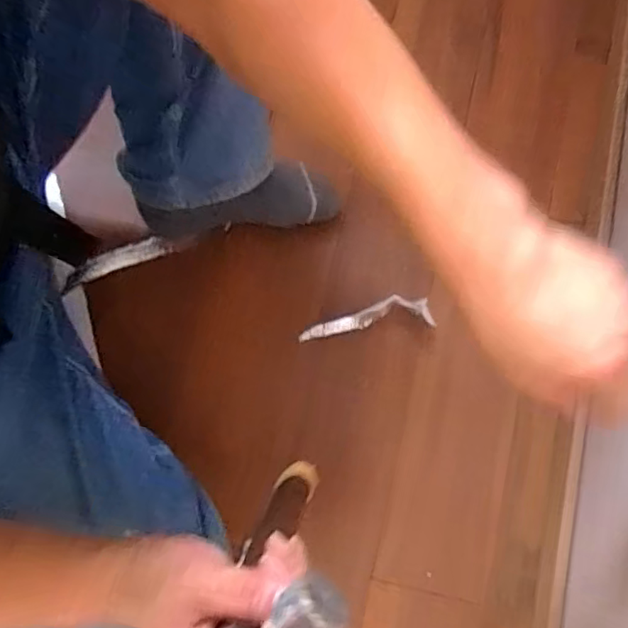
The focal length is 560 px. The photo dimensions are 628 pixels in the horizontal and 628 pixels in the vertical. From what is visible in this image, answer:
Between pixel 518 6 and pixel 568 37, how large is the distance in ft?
0.33

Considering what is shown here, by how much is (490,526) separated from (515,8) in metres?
0.77

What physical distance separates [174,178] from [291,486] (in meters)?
0.33

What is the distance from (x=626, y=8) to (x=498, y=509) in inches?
27.27

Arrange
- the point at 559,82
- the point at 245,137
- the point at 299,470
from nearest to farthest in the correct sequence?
the point at 299,470 → the point at 245,137 → the point at 559,82

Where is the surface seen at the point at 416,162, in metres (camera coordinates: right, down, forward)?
(0.054, -0.080, 0.294)

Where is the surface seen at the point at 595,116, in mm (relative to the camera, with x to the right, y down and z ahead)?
(432, -303, 824)

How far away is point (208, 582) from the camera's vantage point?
302 mm

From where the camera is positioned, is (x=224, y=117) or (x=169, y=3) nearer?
(x=169, y=3)

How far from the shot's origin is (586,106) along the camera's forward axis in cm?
82.8

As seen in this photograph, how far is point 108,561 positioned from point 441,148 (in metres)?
0.31

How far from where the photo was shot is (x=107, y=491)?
49.0 cm

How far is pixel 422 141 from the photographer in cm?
29.4

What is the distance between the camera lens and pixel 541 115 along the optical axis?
878 mm

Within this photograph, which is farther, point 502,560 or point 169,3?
point 502,560

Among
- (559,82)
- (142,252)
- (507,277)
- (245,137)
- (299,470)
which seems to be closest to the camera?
(507,277)

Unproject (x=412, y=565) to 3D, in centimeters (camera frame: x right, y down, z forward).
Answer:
(10.9, 27.6, 61.0)

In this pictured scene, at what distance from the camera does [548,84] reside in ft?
2.80

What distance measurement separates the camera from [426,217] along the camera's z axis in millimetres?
300

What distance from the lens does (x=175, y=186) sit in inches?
24.03

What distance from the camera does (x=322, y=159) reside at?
708 mm

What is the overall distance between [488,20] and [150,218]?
59.5 cm

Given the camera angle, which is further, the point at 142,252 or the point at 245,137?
the point at 142,252
